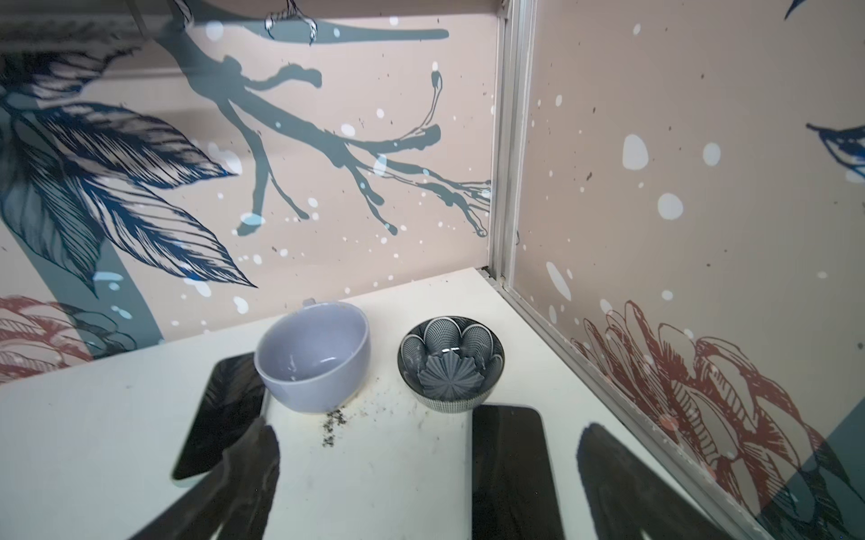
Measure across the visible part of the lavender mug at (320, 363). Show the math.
Physical size: about 12.1 cm
Edge pixels: (296, 311), (340, 406)
Size in the image = sqrt((340 - 296)^2 + (406 - 311)^2) = 105 px
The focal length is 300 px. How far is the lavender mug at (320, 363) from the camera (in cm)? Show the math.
Depth = focal length * physical size / size in the image = 300 * 12.1 / 105 = 34.6 cm
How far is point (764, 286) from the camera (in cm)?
23.1
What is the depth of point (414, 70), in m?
0.430
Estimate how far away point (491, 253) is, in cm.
59.9
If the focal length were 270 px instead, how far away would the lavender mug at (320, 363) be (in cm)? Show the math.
Depth = focal length * physical size / size in the image = 270 * 12.1 / 105 = 31.1 cm
